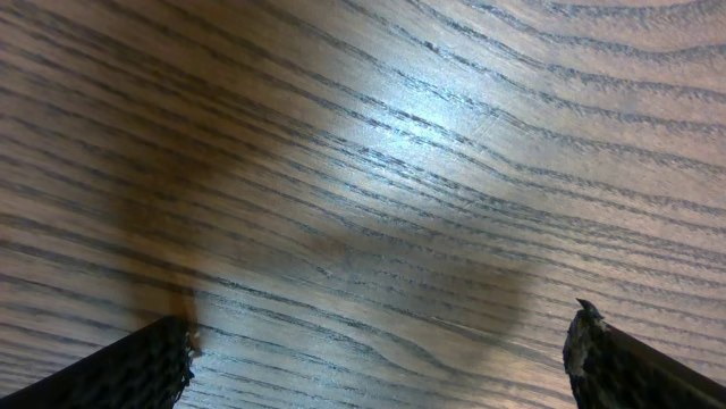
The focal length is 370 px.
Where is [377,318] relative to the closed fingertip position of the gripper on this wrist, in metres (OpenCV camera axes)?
(0.005, -0.001, 0.011)

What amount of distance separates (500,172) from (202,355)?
0.314 feet

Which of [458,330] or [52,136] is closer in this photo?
[52,136]

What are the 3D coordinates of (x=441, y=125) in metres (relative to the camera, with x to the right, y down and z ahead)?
(0.020, -0.020, 0.093)

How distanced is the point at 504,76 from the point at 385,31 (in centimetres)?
3.2

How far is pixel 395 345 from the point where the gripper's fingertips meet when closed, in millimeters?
19

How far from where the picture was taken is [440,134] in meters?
0.094

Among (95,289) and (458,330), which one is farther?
(458,330)

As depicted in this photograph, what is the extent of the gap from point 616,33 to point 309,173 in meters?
0.086

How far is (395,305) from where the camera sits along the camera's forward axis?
0.106m

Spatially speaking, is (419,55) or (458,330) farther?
(458,330)

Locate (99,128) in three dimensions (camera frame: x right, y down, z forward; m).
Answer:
(-0.059, -0.017, 0.082)

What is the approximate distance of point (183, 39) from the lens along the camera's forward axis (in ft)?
0.261

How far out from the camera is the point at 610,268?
0.114 m

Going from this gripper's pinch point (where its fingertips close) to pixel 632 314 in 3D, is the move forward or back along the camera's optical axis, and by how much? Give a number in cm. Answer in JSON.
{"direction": "forward", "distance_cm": 2.5}

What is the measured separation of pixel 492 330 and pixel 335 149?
74 millimetres

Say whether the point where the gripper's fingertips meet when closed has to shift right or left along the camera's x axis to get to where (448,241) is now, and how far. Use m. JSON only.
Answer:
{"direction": "right", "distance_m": 0.025}

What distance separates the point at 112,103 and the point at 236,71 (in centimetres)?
2.8

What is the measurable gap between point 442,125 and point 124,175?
77 millimetres

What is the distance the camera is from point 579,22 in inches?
3.59

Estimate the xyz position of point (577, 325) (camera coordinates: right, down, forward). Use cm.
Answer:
(5.2, 2.9, 8.9)

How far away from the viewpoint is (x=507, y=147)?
9.8 centimetres

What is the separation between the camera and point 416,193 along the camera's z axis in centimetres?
9.7

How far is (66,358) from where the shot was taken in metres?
0.095

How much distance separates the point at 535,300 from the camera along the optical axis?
0.113 metres
